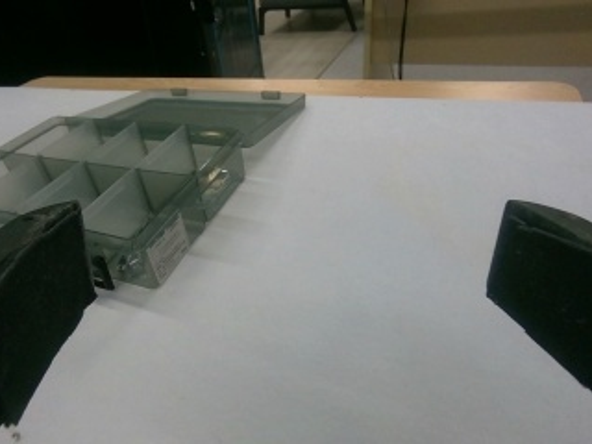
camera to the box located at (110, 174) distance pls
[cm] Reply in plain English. Its depth is about 27.2 cm.
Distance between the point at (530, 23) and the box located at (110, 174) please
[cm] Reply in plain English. I'd say 136.9 cm.
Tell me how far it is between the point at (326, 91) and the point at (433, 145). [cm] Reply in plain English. Best guess: 19.6 cm.
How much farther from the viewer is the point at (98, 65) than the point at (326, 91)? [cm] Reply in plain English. Close to 62.9 cm.
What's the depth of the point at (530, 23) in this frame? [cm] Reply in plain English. Estimated at 123.1 cm.
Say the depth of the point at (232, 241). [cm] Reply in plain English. Its depth is about 25.9 cm.
